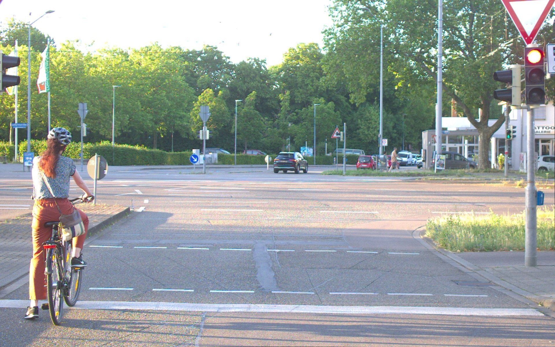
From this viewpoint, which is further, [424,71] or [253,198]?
[424,71]

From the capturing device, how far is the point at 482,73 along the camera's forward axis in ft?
208

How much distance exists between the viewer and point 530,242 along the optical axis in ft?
55.1

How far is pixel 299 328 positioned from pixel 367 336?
0.72 meters

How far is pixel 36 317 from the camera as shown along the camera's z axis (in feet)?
29.9

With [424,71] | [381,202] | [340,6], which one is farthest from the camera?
[424,71]

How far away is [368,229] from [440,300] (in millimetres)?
9344

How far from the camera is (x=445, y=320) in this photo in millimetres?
9679

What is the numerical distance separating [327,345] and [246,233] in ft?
35.2

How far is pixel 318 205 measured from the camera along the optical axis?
27095 mm

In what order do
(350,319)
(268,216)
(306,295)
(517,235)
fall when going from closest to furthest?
1. (350,319)
2. (306,295)
3. (517,235)
4. (268,216)

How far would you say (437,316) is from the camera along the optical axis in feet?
32.6

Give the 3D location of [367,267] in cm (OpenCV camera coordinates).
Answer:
(132, 139, 1423)

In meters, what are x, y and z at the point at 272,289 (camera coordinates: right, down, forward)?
(-0.04, 1.42, 11.84)

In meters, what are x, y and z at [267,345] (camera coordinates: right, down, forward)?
(-0.07, 1.46, 8.30)

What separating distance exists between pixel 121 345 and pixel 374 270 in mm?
6378

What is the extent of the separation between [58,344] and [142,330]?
0.93m

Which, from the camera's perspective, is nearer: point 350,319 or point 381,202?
point 350,319

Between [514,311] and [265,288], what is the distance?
119 inches

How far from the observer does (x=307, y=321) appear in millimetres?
9449

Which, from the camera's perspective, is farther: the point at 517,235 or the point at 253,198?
the point at 253,198

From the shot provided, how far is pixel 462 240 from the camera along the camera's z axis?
56.2ft

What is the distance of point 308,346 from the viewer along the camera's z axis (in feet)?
27.2
